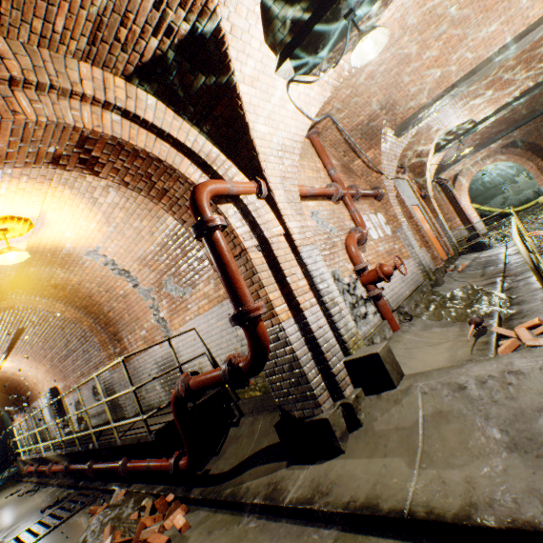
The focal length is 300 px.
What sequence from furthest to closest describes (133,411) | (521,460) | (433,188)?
1. (433,188)
2. (133,411)
3. (521,460)

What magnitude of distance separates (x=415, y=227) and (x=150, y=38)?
28.3 ft

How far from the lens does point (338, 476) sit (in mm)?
3055

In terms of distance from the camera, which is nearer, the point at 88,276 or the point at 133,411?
the point at 88,276

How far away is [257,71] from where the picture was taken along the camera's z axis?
139 inches

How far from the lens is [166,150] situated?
11.3 feet

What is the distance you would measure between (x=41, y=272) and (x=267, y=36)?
6.40 meters

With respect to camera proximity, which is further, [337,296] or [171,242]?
[171,242]

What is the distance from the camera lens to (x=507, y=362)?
9.74 ft

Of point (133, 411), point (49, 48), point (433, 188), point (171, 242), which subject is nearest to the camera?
point (49, 48)

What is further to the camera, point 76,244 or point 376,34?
point 76,244

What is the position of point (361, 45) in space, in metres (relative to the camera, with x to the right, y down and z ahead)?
(1.03, -2.60, 3.45)

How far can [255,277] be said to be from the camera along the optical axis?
375 cm

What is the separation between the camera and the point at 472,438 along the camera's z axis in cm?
261

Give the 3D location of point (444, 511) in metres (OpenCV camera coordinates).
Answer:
(1.18, 1.64, 2.19)

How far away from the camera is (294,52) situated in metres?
3.57

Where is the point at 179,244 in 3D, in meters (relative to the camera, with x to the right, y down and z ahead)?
(-1.61, -0.48, 5.27)

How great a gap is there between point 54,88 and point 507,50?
8.04 m

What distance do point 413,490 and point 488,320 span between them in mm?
3332

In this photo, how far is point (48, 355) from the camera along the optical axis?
1080cm

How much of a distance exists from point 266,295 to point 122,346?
5.82 metres

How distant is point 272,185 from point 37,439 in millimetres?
20085

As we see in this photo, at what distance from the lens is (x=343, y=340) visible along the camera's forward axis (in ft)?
13.1
